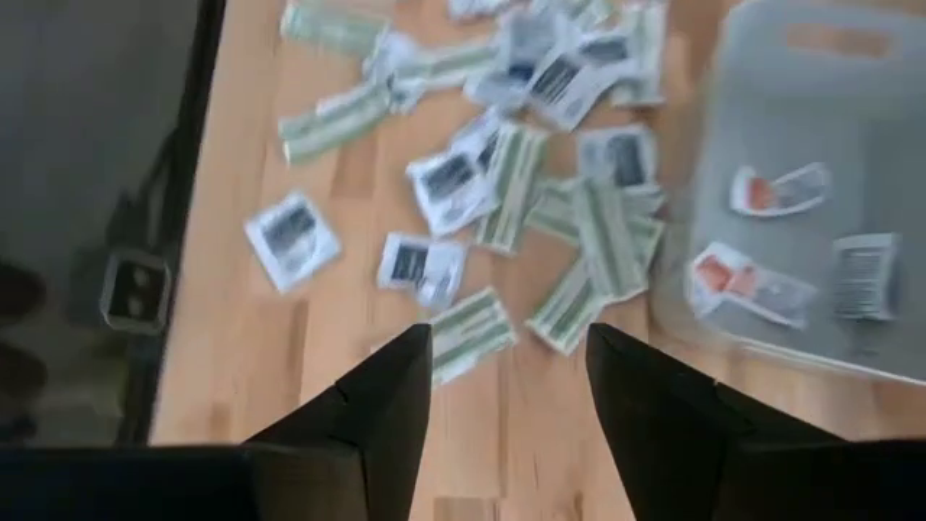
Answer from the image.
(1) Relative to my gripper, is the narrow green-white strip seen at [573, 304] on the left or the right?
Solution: right
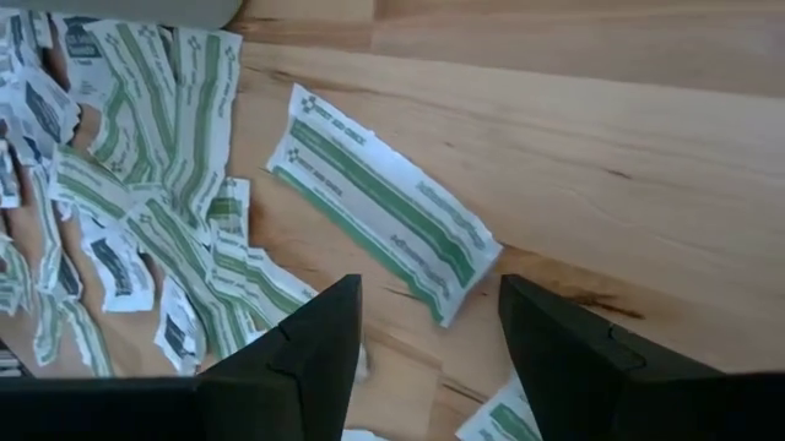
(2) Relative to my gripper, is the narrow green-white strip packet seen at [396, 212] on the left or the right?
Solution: left
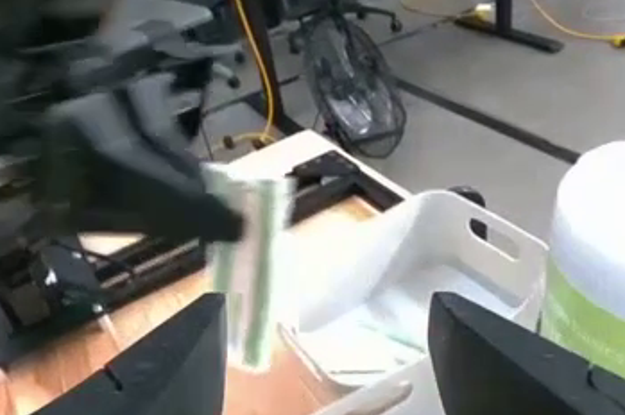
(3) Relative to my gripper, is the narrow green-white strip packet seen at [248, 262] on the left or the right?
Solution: left
